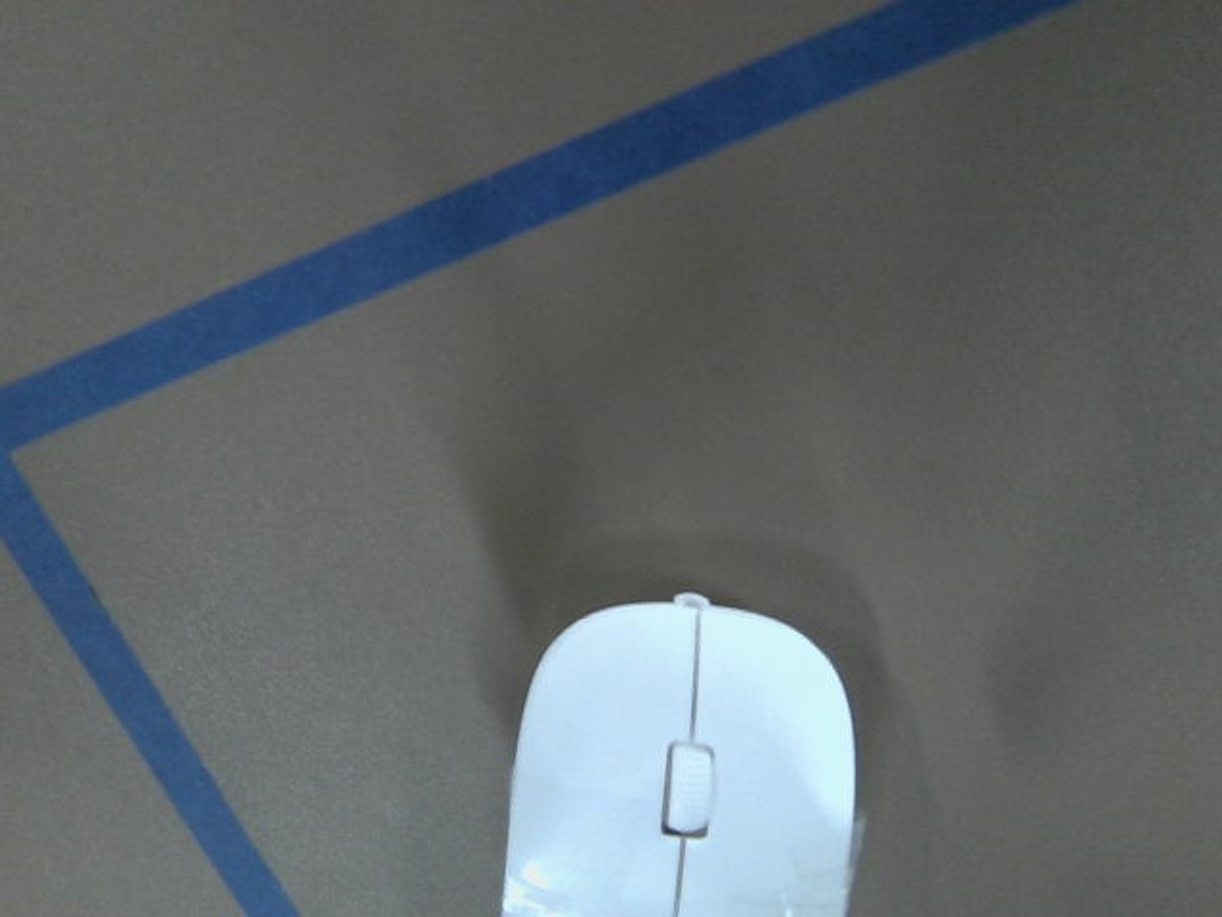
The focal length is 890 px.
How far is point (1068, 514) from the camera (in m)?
0.16
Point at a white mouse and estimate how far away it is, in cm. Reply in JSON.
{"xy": [684, 768], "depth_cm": 15.0}
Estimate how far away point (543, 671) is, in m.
0.15
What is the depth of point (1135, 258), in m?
0.14
